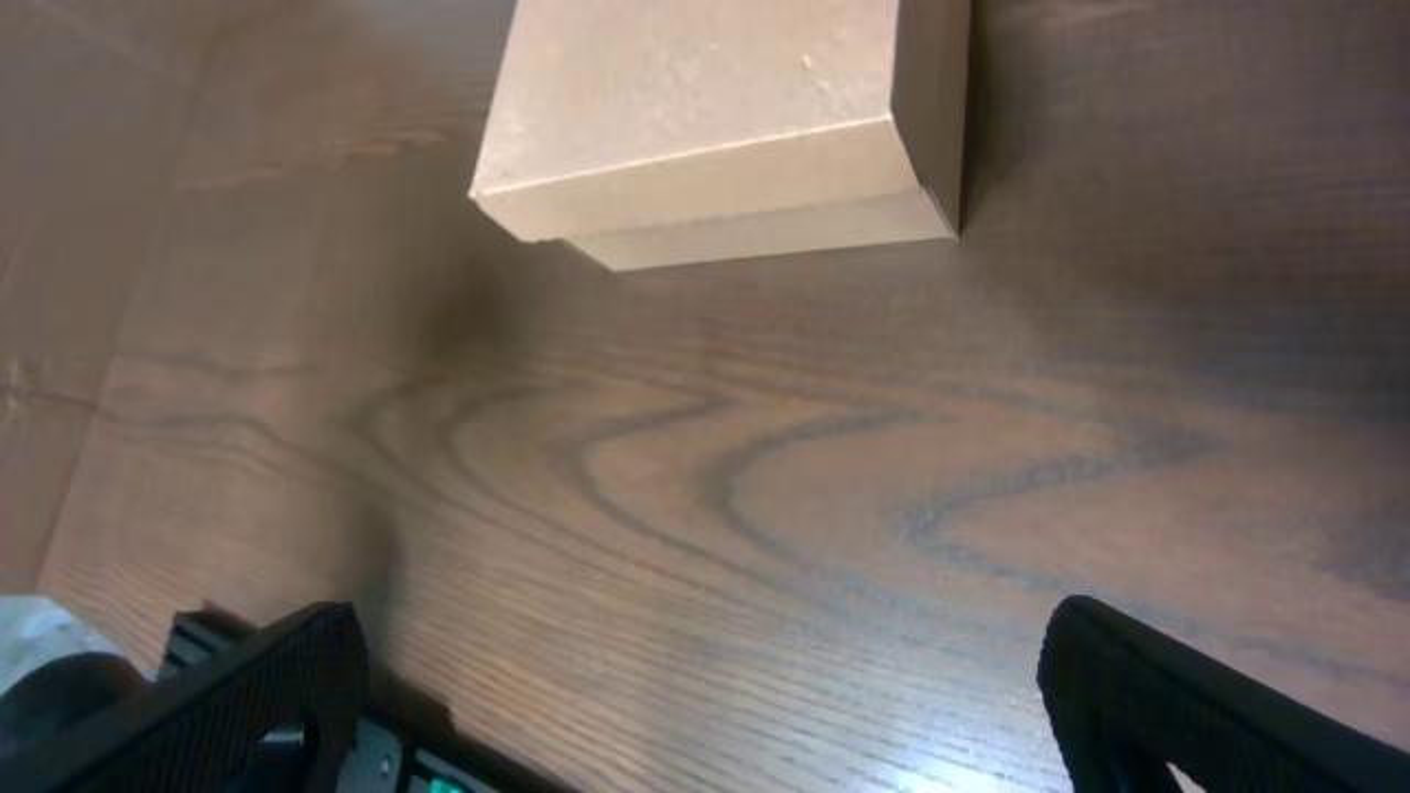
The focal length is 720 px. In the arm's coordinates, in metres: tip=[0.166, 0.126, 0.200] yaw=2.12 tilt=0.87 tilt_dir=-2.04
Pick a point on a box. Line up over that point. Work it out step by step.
Box: pixel (717, 128)
Spot straight below the gripper: (996, 622)
Gap right in the image: about -0.058 m
Gap up in the image: about 0.169 m
Image right, in the arm's axes = (cos(yaw), sin(yaw)) = (cos(2.12), sin(2.12)) = (-0.522, 0.853)
Image up, in the arm's axes = (-sin(yaw), cos(yaw)) = (-0.853, -0.522)
Move = gap right * image right + gap up * image up = -0.058 * (-0.522, 0.853) + 0.169 * (-0.853, -0.522) = (-0.114, -0.138) m
Target = tip + move = (0.166, 0.126) + (-0.114, -0.138) = (0.052, -0.012) m
Length of the move = sqrt((-0.114)^2 + (-0.138)^2) = 0.179 m
Lined up before moving (within 0.02 m)? 0.179 >= 0.02, so no
